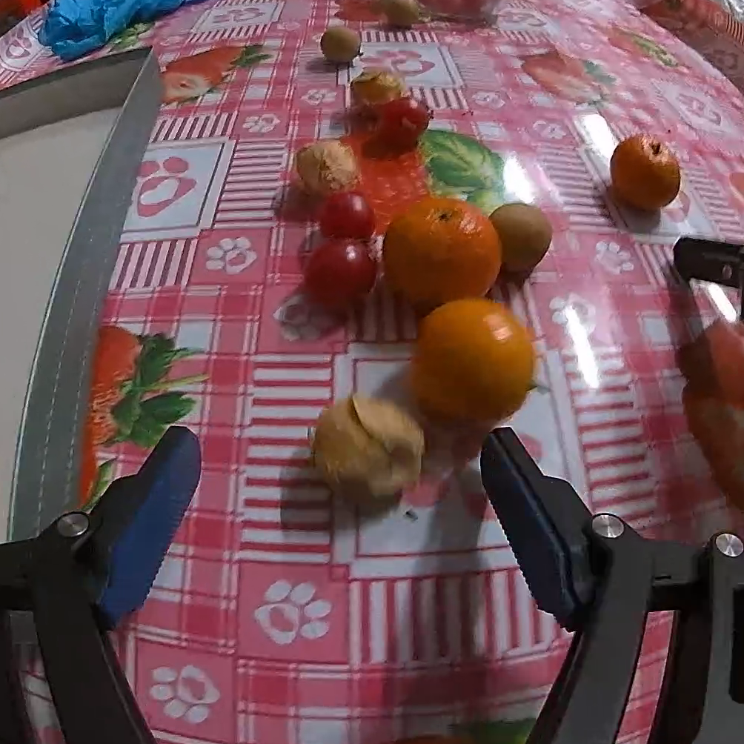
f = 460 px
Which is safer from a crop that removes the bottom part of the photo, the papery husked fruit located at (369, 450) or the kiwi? the kiwi
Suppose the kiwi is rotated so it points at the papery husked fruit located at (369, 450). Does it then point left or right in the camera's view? left
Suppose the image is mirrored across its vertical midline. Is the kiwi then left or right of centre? left
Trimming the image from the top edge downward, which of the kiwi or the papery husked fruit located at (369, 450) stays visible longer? the papery husked fruit
